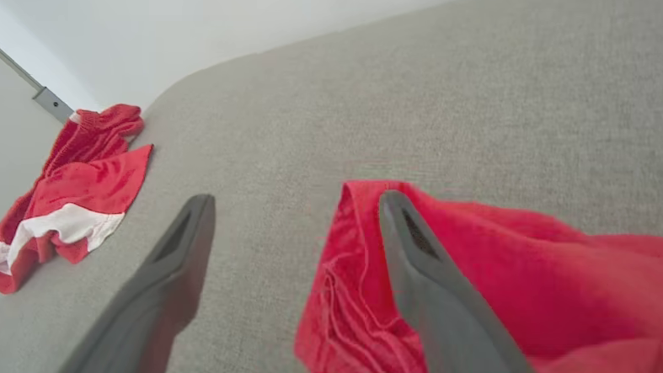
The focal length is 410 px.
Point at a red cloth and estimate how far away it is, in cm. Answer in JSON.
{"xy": [65, 215], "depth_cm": 37.6}
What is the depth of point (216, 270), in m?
0.26
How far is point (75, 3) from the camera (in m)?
0.82
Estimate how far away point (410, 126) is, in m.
0.24
